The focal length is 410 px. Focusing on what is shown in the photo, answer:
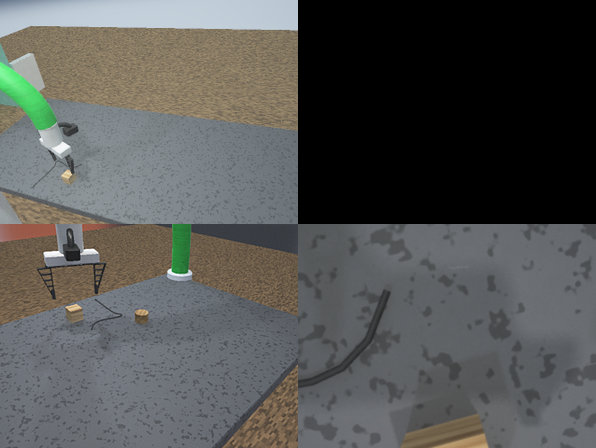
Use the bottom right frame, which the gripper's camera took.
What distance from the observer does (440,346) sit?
6.58 inches

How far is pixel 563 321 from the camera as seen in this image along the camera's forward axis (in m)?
0.166

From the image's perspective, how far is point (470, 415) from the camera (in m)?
0.167

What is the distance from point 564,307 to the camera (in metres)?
0.166

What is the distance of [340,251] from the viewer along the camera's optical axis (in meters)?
0.167

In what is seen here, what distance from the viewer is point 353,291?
16.7 centimetres

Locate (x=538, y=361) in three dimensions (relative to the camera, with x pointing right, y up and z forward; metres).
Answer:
(0.038, -0.011, 0.167)

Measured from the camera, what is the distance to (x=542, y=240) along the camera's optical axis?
166mm

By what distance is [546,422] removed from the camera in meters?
0.168

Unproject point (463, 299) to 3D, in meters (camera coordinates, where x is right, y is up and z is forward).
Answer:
(0.007, 0.015, 0.167)

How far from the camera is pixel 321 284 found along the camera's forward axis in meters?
0.167
